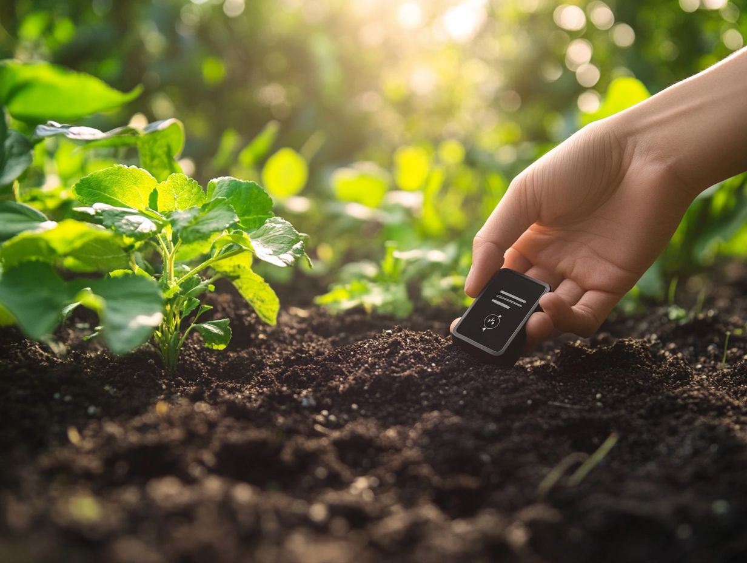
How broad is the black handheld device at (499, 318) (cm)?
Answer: 3.6 cm
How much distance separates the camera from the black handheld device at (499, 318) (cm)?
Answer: 47.3 cm
